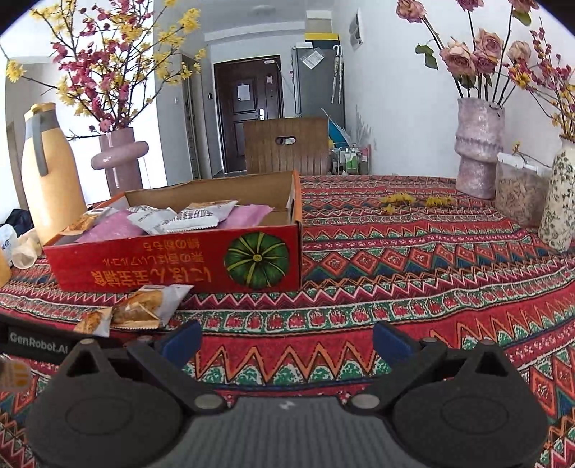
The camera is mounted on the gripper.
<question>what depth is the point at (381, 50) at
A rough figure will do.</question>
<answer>1246 mm</answer>
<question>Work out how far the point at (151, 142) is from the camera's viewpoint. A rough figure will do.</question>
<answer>2405 mm</answer>
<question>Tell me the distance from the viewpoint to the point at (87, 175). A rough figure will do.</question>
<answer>2476 mm</answer>
